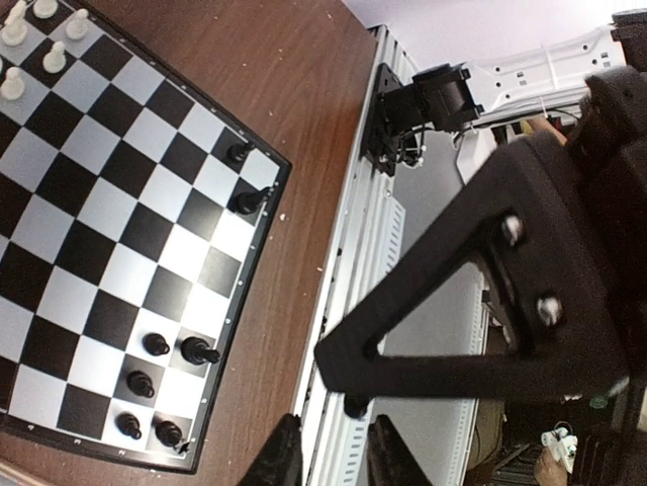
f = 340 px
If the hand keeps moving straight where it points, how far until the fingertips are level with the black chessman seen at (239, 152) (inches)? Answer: ~8.2 inches
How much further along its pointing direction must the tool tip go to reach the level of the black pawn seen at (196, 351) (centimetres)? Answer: ~10.2 centimetres
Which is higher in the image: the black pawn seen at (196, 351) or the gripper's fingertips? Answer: the black pawn seen at (196, 351)
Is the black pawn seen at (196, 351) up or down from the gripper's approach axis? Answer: down
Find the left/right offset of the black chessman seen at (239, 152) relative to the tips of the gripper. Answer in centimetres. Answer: left: 7.9 centimetres
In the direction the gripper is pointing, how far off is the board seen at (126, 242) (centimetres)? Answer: ~11.4 centimetres
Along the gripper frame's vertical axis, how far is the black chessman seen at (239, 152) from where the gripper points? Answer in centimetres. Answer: up: 5.3 centimetres
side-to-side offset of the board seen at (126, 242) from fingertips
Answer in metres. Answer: left: 0.135 metres
